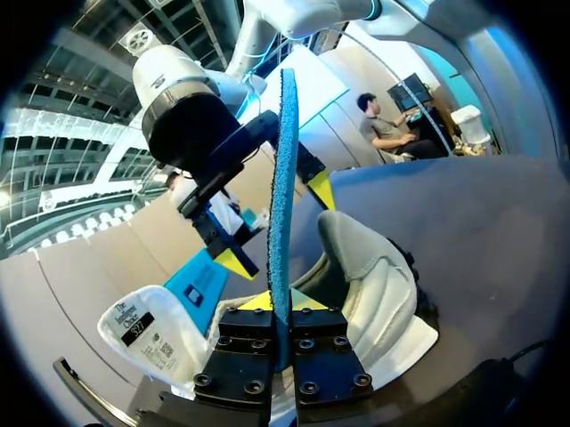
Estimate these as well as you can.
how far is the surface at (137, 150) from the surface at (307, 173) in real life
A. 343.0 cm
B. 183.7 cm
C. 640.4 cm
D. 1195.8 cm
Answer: C
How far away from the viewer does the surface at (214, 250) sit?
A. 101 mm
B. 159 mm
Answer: B
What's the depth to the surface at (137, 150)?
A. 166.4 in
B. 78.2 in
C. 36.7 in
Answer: A
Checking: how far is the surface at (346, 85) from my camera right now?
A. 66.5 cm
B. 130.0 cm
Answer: B
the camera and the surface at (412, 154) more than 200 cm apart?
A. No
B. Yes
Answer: A
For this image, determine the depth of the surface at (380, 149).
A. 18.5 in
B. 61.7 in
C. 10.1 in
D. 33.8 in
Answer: B
